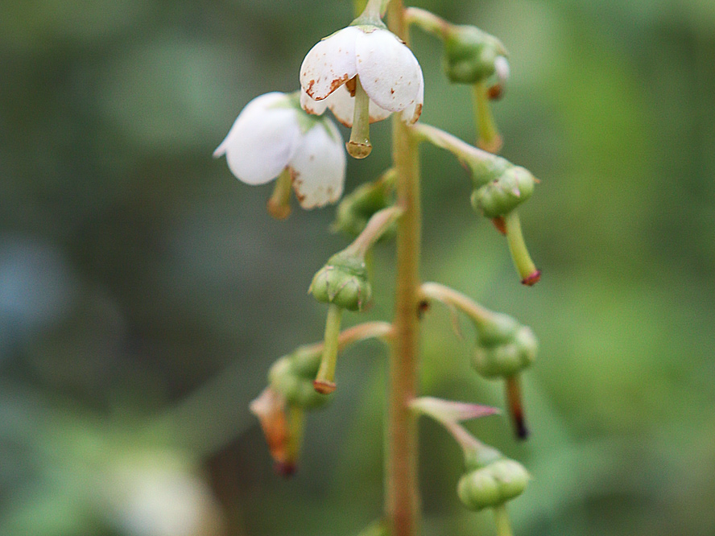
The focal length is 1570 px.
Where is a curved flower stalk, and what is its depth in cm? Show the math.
Location: (346, 290)
Edge pixels: (315, 389), (378, 211)
Apparent size = sqrt((378 - 315)**2 + (389 - 211)**2) = 189 px
Actual size ~ 1.3 cm
Depth = focal length * actual size / apparent size = 1570 * 1.3 / 189 = 10.8 cm
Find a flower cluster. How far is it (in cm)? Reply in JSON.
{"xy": [363, 100], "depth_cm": 10.4}
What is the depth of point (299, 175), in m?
0.115
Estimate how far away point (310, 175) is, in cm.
11.5
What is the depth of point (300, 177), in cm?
11.5
